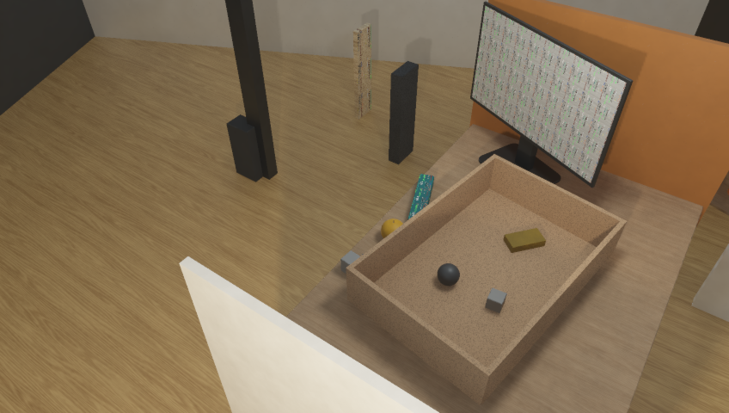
Question: Give me the range from the camera to the spot at (159,315). Round it.
Answer: Around 2.3 m

Question: Give me the range from the camera to the box located at (422,194). Round it.
Answer: Around 1.6 m

Question: Give me the range from the camera to the spot at (565,277). Round it.
Answer: Around 1.4 m

Question: Give me the range from the camera to the ball located at (448,274). Round it.
Answer: Around 1.4 m

Question: Give me the range from the camera to the monitor located at (546,97). Round it.
Answer: Around 1.5 m

Question: Give me the range from the camera to the spot at (428,308). Round it.
Answer: Around 1.3 m

Question: Which would the camera see as farther away: the spot at (59,288) or the spot at (454,311)?
Answer: The spot at (59,288)

